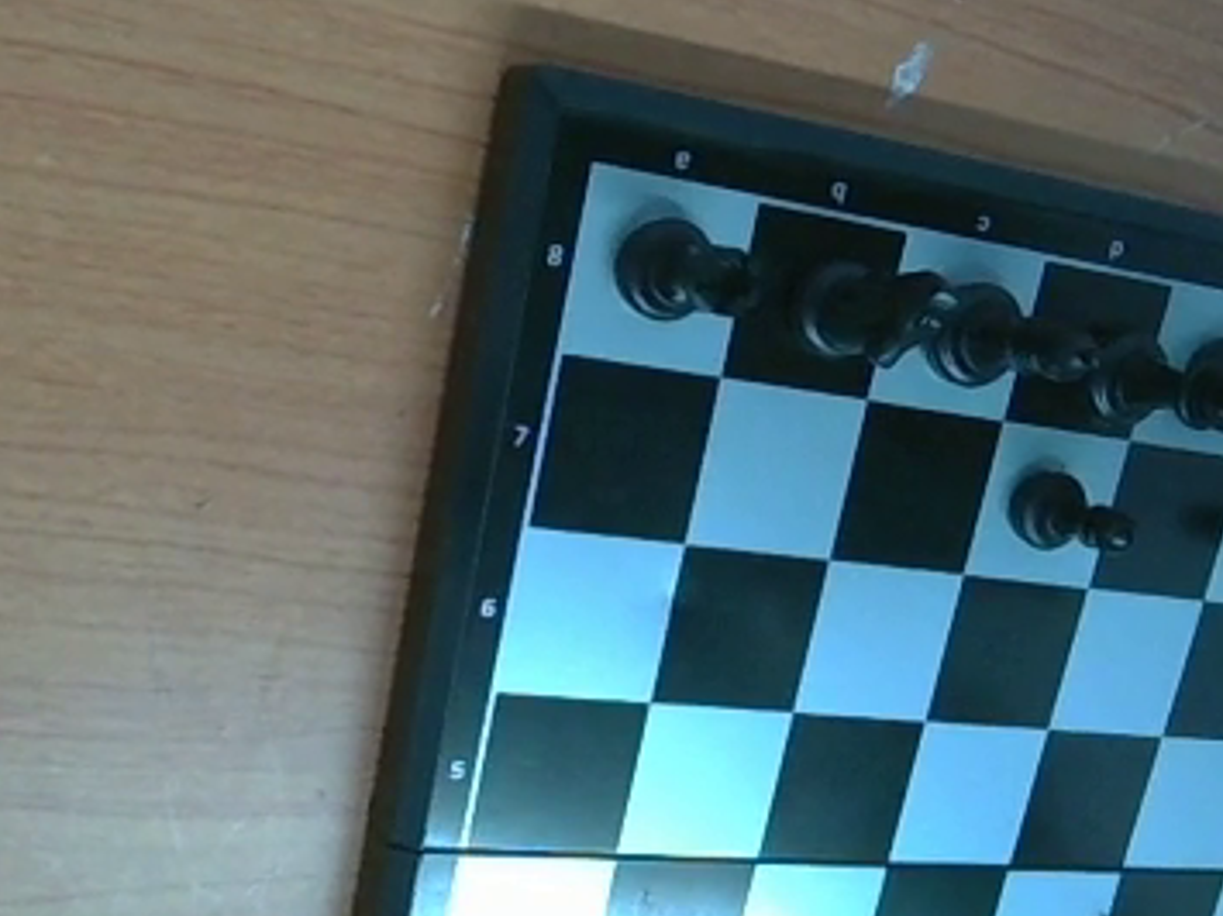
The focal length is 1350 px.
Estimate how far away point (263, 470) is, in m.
0.244
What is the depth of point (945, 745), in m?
0.279
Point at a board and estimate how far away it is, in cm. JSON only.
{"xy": [773, 759], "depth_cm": 26.9}
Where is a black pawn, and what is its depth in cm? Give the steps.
Location: (1049, 511)
Edge pixels: (1010, 509), (1127, 515)
Size in the image = sqrt((1127 - 1010)**2 + (515 - 509)**2) = 117 px
True size ~ 2.2 cm
Distance from the camera = focal length * true size / size in the image = 1350 * 2.2 / 117 = 25.4 cm
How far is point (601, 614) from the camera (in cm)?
25.1
